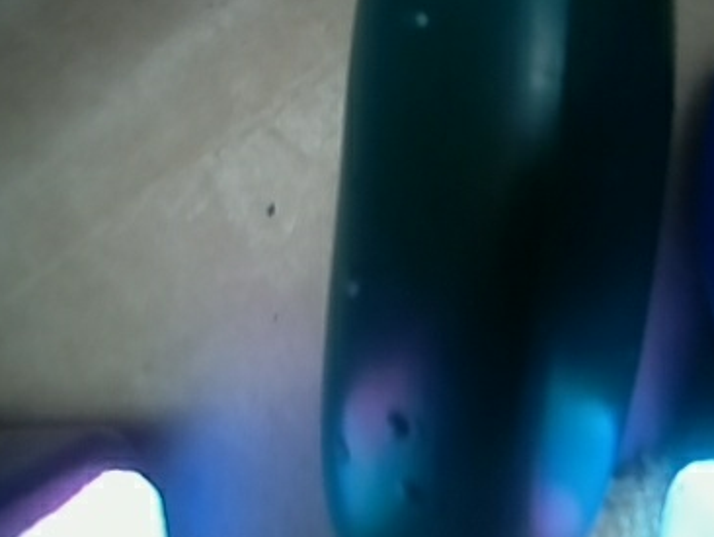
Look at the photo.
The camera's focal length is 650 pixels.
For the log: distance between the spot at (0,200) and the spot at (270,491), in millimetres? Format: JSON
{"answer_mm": 45}
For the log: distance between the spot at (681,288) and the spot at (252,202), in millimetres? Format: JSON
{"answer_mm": 47}
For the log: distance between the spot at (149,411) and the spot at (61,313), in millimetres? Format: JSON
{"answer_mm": 15}
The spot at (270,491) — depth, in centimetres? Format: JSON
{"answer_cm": 7.3}
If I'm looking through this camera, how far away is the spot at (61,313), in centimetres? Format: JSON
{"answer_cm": 7.4}
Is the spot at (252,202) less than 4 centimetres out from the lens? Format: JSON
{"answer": false}
